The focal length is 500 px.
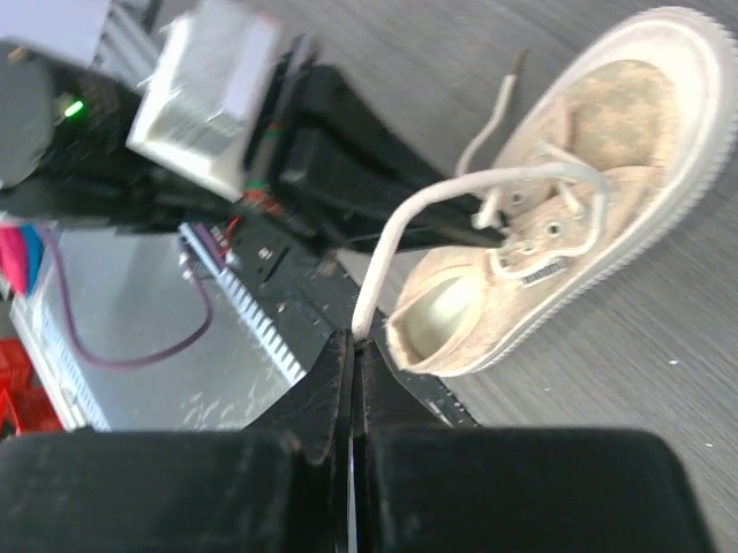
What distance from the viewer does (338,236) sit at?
0.252 meters

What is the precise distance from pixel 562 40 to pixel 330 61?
18.9 centimetres

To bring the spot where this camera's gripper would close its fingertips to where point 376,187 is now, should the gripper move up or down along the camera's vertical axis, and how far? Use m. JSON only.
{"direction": "up", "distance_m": 0.059}

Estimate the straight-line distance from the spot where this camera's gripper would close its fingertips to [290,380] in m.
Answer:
0.342

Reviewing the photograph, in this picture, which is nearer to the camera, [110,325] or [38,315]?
[110,325]

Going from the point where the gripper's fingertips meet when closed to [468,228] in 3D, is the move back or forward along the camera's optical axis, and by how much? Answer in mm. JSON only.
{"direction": "forward", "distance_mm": 97}

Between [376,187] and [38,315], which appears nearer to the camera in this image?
[376,187]

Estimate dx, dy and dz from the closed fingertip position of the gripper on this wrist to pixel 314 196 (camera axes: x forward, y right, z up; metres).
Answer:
(0.058, -0.018, 0.053)

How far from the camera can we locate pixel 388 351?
0.402 metres

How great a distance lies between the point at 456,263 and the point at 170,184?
163mm

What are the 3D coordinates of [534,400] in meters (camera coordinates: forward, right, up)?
(0.341, 0.113, -0.085)

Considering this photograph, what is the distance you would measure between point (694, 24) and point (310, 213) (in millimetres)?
199

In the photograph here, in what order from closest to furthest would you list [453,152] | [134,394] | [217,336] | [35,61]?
1. [35,61]
2. [453,152]
3. [217,336]
4. [134,394]

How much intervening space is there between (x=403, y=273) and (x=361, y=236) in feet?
0.460

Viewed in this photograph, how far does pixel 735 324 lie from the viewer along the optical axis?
0.271 meters

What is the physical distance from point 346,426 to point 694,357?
0.279 meters

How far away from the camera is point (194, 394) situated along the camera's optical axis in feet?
1.864

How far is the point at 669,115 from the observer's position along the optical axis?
0.240m

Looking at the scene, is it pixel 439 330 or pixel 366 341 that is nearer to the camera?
pixel 366 341

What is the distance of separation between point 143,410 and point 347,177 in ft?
1.829

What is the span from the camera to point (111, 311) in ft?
2.184

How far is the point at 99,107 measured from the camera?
7.93 inches

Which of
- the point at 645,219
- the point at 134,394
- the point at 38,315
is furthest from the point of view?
the point at 38,315

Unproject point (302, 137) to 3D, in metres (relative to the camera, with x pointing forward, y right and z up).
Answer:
(0.197, -0.026, 0.055)

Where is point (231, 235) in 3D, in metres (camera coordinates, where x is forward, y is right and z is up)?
(0.502, -0.139, 0.041)

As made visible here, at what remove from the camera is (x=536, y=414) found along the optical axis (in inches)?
13.38

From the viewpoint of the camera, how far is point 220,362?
1.753ft
